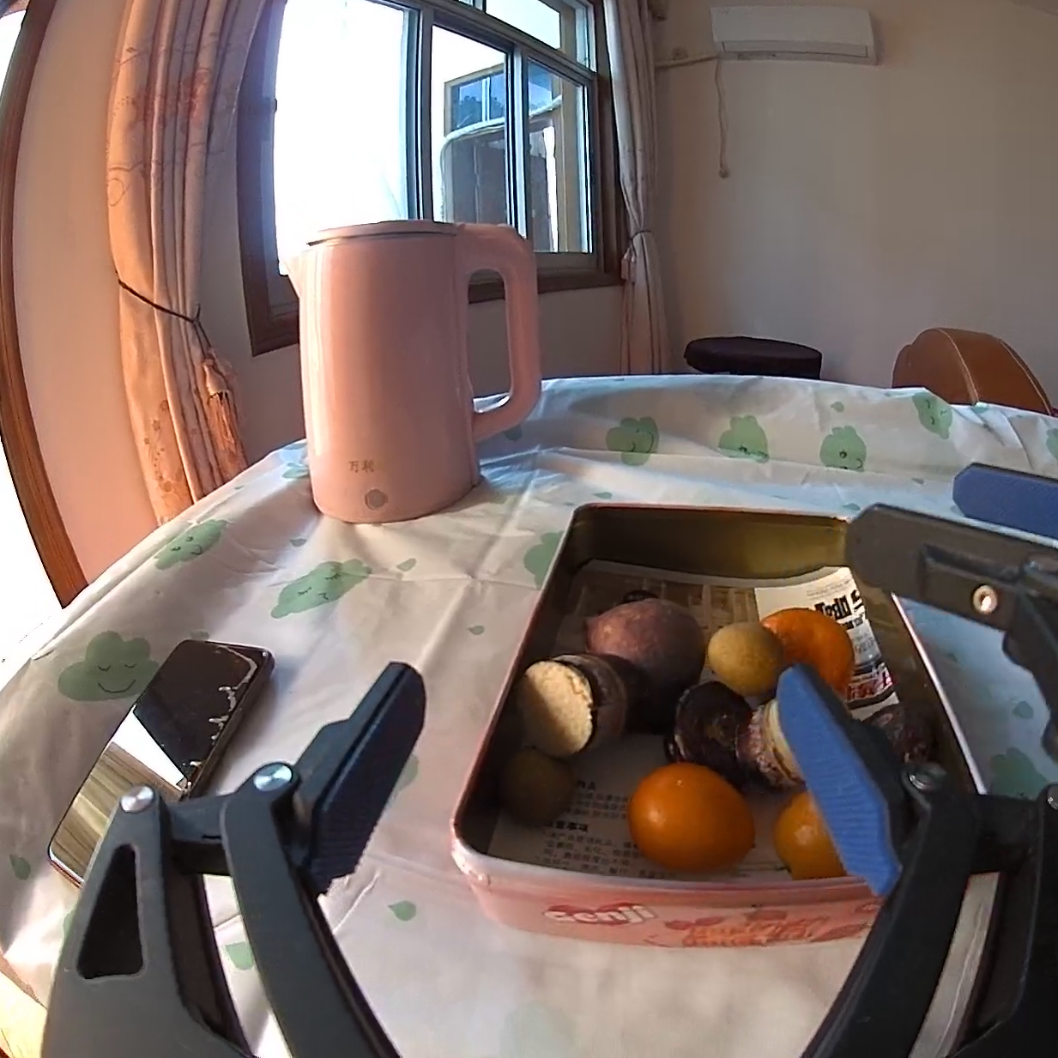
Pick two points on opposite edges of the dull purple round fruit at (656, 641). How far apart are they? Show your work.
Physical span ≈ 4.1 cm
Edges: (608, 611), (701, 670)
Span in pixels = sqrt((701 - 608)^2 + (670 - 611)^2) = 110 px
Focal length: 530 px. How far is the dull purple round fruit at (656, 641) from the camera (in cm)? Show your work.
Depth = focal length * physical span / span in pixels = 530 * 4.1 / 110 = 19.8 cm
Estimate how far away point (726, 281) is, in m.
2.35
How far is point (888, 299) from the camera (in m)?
2.05
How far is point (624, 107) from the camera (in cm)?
174.8
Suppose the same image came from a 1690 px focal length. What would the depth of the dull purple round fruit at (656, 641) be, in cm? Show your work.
Depth = focal length * physical span / span in pixels = 1690 * 4.1 / 110 = 63.0 cm
